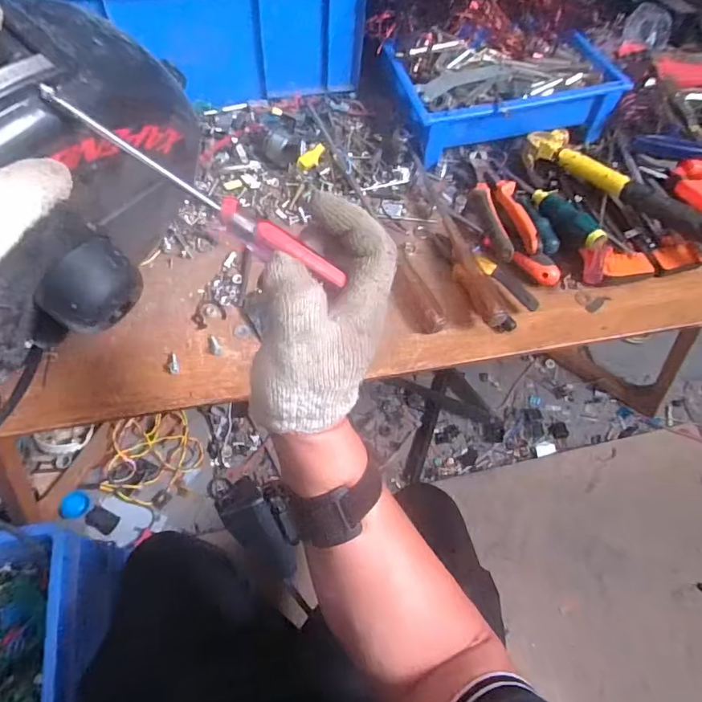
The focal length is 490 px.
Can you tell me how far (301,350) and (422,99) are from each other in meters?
0.544

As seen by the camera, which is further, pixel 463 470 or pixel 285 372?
pixel 463 470

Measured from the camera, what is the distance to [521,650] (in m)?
1.139

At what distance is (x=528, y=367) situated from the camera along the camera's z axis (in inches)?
57.21

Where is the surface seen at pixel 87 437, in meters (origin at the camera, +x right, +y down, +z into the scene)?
(-0.637, 0.209, 1.193)

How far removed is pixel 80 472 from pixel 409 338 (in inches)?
38.02

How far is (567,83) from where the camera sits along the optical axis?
26.94 inches

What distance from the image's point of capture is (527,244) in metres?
0.586

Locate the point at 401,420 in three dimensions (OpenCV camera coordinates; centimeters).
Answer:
(13.4, 18.6, 132.2)

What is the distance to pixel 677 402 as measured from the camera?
162.0 cm

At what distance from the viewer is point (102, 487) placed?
1120 millimetres

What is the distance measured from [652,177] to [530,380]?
2.713 ft

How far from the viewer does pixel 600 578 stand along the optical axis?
116.7 centimetres

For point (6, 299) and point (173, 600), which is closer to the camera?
point (6, 299)

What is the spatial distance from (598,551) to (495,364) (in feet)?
1.752

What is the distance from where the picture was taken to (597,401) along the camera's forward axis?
57.28 inches

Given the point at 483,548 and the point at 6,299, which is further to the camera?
the point at 483,548

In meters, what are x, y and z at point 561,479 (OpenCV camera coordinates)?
(0.550, 0.335, 1.294)

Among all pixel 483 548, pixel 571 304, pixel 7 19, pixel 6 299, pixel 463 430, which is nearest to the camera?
pixel 7 19

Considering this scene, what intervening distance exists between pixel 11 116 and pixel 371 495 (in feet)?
0.935

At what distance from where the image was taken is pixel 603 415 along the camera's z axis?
4.742 feet

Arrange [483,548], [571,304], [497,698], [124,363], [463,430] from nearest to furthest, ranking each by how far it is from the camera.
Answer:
1. [497,698]
2. [124,363]
3. [571,304]
4. [483,548]
5. [463,430]

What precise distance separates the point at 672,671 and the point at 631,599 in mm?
153
